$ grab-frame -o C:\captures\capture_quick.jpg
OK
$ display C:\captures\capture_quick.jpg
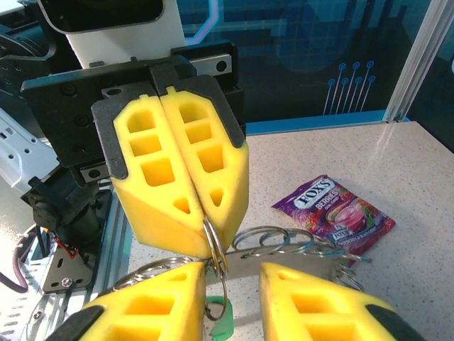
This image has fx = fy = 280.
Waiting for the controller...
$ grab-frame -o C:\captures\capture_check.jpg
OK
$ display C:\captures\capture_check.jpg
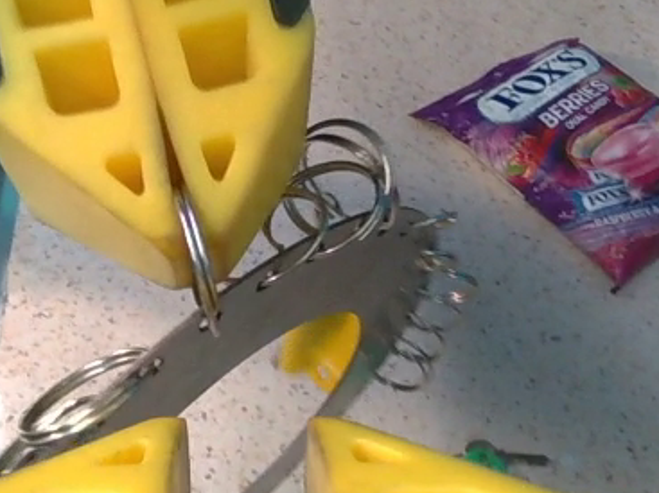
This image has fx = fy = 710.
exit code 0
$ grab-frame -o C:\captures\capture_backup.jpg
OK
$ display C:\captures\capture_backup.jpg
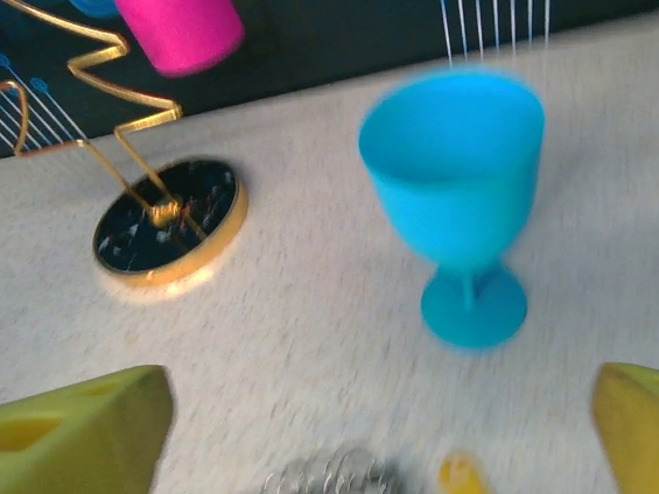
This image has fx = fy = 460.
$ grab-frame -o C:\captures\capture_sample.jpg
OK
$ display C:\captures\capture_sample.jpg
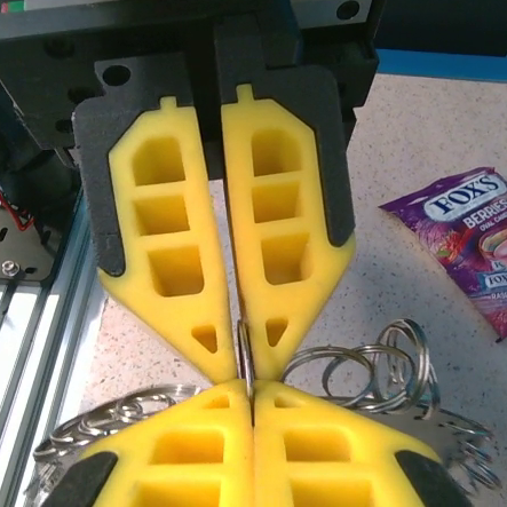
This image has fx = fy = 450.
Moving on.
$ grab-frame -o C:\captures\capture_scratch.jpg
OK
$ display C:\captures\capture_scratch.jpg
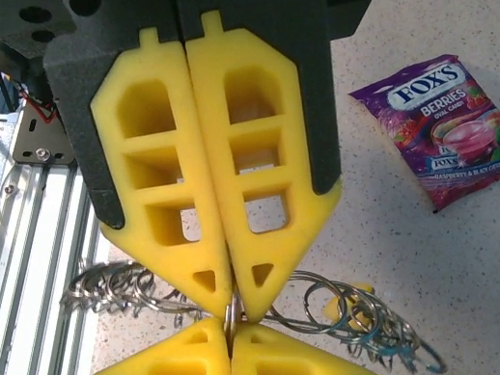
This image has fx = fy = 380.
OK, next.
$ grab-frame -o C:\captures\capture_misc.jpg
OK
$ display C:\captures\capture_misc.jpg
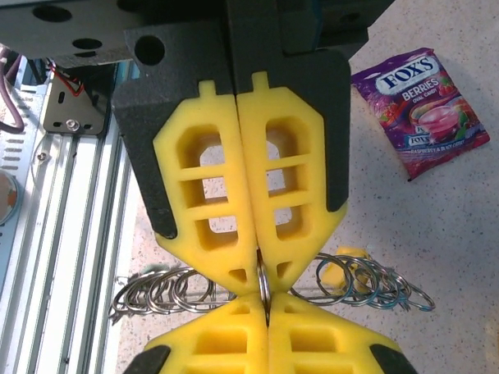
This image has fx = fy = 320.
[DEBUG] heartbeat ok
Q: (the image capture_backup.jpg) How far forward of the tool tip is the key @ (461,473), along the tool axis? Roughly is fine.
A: Approximately 10 cm.
